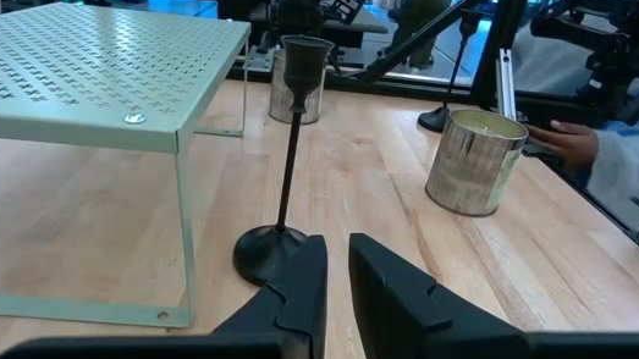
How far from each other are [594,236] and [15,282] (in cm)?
50.6

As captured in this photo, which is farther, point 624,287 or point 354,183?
point 354,183

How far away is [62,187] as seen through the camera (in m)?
0.36

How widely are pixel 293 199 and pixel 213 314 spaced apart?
0.509ft

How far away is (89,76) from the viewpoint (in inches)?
9.04

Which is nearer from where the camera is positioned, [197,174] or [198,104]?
[198,104]

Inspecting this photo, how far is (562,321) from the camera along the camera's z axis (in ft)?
0.97

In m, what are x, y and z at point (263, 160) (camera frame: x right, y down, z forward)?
(-0.065, -0.022, 0.452)

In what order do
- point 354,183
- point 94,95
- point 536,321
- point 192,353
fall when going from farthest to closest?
point 354,183 → point 536,321 → point 94,95 → point 192,353

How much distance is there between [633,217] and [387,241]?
0.969 ft

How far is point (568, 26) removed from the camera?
0.78m

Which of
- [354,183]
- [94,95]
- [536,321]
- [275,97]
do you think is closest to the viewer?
[94,95]

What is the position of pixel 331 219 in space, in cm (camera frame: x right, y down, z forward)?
(1.0, 3.7, 36.8)

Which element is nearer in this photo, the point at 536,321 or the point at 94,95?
the point at 94,95

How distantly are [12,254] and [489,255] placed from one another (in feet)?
1.25

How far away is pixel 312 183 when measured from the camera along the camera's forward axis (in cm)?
42.1

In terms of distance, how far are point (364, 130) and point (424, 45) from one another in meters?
0.31

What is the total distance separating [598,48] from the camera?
766 mm

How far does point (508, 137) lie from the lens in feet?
1.31

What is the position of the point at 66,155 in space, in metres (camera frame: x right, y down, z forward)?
(-0.271, -0.025, 0.406)

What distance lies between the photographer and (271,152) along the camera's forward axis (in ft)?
1.55

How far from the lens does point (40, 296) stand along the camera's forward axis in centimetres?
25.1

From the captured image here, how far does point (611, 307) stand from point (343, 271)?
0.21 metres
